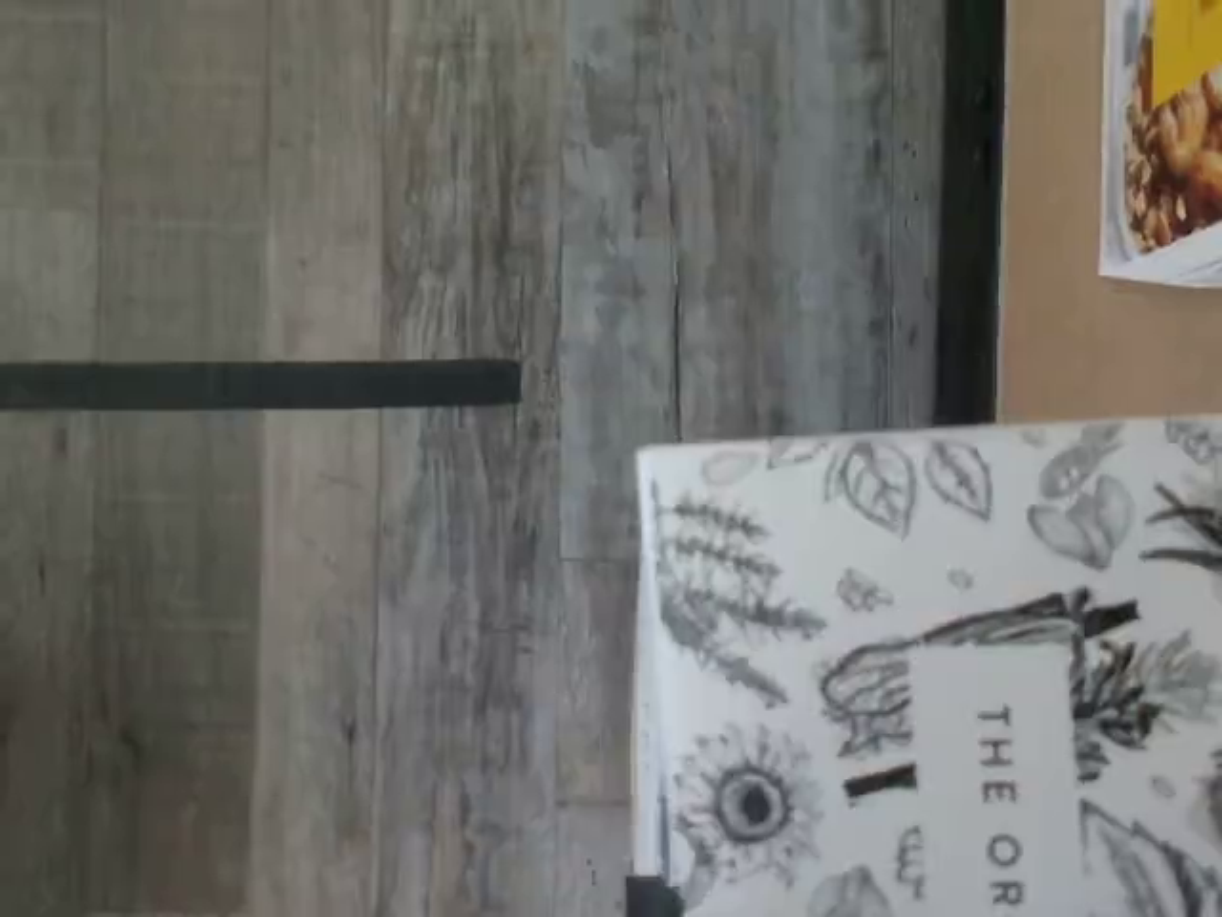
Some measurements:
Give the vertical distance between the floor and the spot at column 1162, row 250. 11.6 centimeters
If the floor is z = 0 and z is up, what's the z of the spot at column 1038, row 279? 7.3 centimeters
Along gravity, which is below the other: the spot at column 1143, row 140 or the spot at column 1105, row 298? the spot at column 1105, row 298
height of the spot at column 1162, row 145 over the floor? 12.3 centimeters
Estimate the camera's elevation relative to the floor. 46.2 centimeters
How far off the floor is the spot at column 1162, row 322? 7.3 centimeters
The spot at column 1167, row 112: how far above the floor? 12.6 centimeters
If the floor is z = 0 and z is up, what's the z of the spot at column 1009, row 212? 7.2 centimeters
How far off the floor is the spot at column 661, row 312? 0.0 centimeters
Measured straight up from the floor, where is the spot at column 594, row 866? 0.0 centimeters
